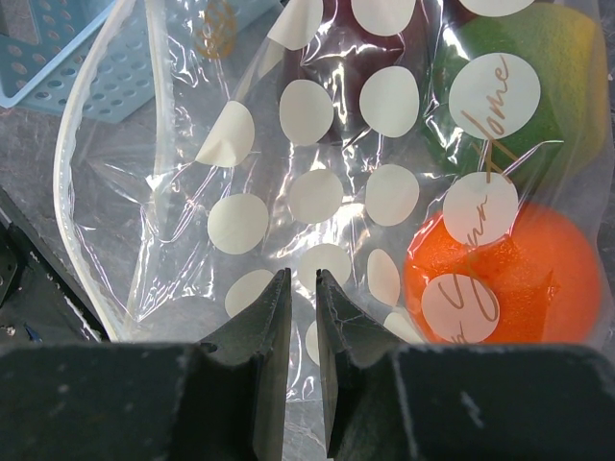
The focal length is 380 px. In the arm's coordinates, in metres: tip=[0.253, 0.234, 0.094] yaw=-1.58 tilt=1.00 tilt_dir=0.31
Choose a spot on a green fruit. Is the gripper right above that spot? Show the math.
Green fruit: pixel (560, 42)
Going straight down, the gripper lands at: (347, 266)
Gap right in the image ≈ 0.089 m
Gap up in the image ≈ 0.079 m
Image right, in the arm's axes = (cos(yaw), sin(yaw)) = (cos(-1.58), sin(-1.58)) = (-0.009, -1.000)
Image up, in the arm's axes = (-sin(yaw), cos(yaw)) = (1.000, -0.009)
Move = gap right × image right + gap up × image up = 0.089 × (-0.009, -1.000) + 0.079 × (1.000, -0.009) = (0.078, -0.090) m
Goal = tip + move = (0.253, 0.234) + (0.078, -0.090) = (0.331, 0.144) m
Distance to move = √(0.078² + (-0.090)²) = 0.119 m
Lined up (within 0.02 m)? 0.119 ≥ 0.02, so no
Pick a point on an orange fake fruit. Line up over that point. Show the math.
Orange fake fruit: pixel (541, 273)
Going straight down, the gripper lands at: (347, 266)
Gap right in the image ≈ 0.084 m
Gap up in the image ≈ 0.002 m
Image right, in the arm's axes = (cos(yaw), sin(yaw)) = (cos(-1.58), sin(-1.58)) = (-0.009, -1.000)
Image up, in the arm's axes = (-sin(yaw), cos(yaw)) = (1.000, -0.009)
Move = gap right × image right + gap up × image up = 0.084 × (-0.009, -1.000) + 0.002 × (1.000, -0.009) = (0.001, -0.084) m
Goal = tip + move = (0.253, 0.234) + (0.001, -0.084) = (0.254, 0.150) m
Distance to move = √(0.001² + (-0.084)²) = 0.084 m
Lined up before the move (within 0.02 m)? 0.084 ≥ 0.02, so no
